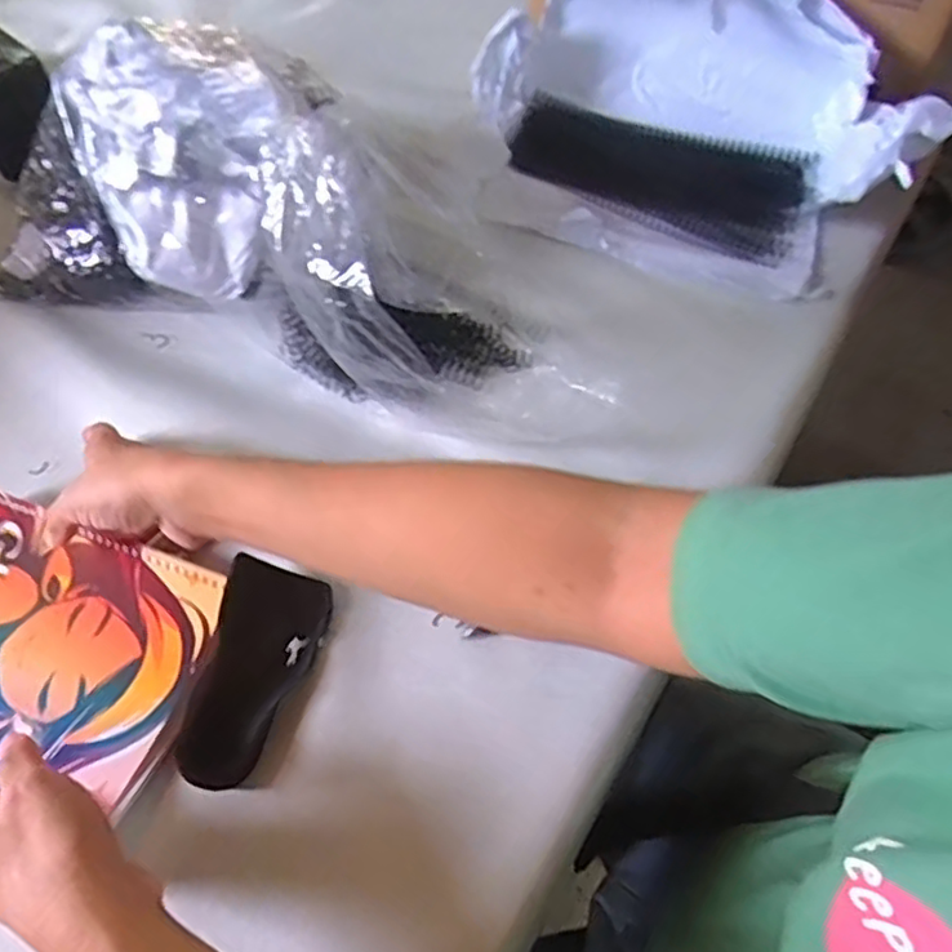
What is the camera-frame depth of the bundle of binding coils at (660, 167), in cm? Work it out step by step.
Opposite edges: (507, 141), (803, 213)
True span across the line of sight ≈ 25.5 cm
Apparent span = √((803 − 507)² + (213 − 141)²) = 305 px
Focal length ≈ 740 px
Depth = focal length × true span / apparent span = 740 × 25.5 / 305 = 61.9 cm
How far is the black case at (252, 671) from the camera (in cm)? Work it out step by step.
Opposite edges: (285, 569), (215, 791)
True span across the line of sight ≈ 12.6 cm
Apparent span = √((285 − 215)² + (791 − 569)²) = 233 px
Depth = focal length × true span / apparent span = 740 × 12.6 / 233 = 40.0 cm
